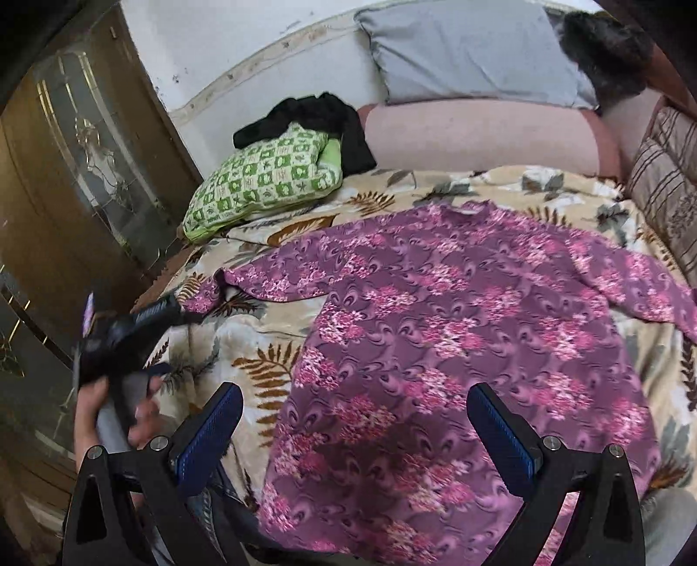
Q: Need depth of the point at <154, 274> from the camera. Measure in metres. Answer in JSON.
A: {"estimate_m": 1.073}
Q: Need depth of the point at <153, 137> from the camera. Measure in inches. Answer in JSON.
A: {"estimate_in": 33.9}
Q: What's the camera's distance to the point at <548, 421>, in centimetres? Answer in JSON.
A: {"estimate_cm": 18.0}
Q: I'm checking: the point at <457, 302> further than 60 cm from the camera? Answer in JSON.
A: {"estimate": false}
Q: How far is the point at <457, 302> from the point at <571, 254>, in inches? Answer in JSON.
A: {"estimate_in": 8.3}
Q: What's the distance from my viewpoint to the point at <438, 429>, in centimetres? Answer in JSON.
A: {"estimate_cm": 21.6}
